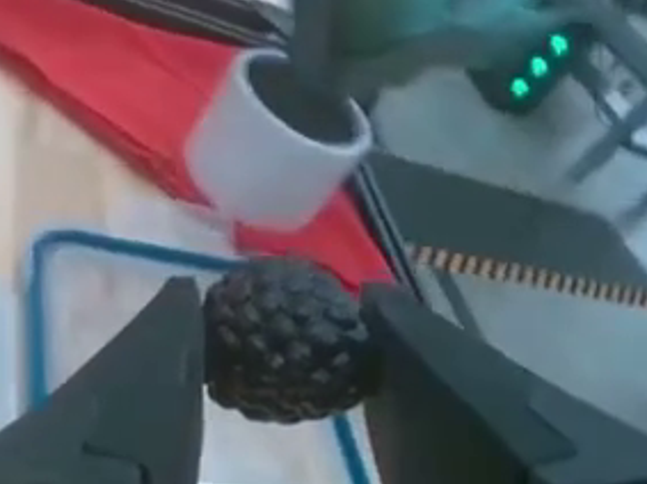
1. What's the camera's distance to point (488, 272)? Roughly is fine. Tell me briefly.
8 ft, roughly.
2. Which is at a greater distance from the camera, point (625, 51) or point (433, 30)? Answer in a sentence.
Point (625, 51) is further away.
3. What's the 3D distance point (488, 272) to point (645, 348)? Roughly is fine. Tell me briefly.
Approximately 2 ft.
